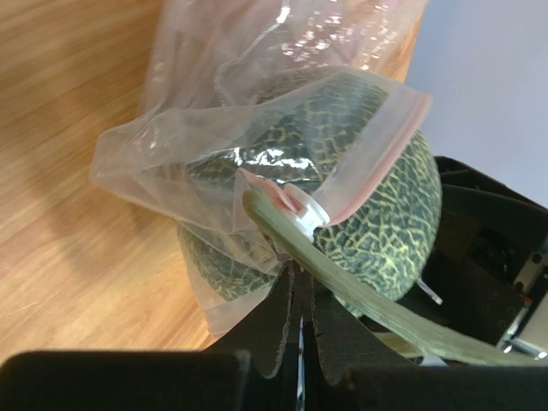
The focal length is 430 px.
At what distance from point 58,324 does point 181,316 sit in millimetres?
107

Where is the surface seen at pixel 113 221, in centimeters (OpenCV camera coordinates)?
(-6.8, 0.7, 19.0)

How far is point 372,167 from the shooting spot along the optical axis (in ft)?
0.48

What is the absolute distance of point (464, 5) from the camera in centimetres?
51.2

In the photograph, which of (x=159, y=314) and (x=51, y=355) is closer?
(x=51, y=355)

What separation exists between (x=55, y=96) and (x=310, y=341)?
0.11 metres

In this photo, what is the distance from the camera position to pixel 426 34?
0.56 metres

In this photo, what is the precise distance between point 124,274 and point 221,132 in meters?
0.10

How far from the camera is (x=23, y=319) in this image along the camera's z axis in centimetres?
17.0

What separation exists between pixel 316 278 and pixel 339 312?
0.03 metres

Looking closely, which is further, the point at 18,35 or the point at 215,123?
the point at 215,123

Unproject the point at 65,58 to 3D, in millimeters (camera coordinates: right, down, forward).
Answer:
(-64, -45, 139)

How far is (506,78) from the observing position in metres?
0.55

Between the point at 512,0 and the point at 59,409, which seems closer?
the point at 59,409

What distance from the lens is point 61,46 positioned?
0.14 m

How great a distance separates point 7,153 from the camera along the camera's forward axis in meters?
0.14

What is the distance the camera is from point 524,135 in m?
0.59

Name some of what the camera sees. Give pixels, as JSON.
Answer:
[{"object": "pink zipper strip", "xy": [386, 165]}, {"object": "melon", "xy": [377, 226]}]
